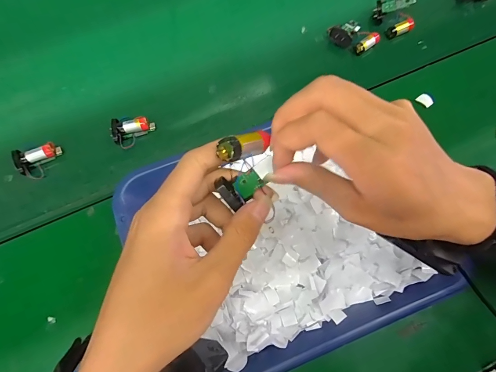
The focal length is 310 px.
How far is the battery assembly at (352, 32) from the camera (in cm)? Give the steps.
Edge pixels: (329, 28), (372, 48)
Real size ~ 6.9 cm
Size in the image = sqrt((372 - 329)**2 + (48 - 28)**2) = 47 px
Distance from the camera = focal length * real size / size in the image = 310 * 6.9 / 47 = 45.5 cm
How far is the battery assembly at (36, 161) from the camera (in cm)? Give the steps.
Edge pixels: (13, 164), (63, 152)
Real size ~ 6.4 cm
Size in the image = sqrt((63 - 13)**2 + (164 - 152)**2) = 51 px
Distance from the camera = focal length * real size / size in the image = 310 * 6.4 / 51 = 38.9 cm
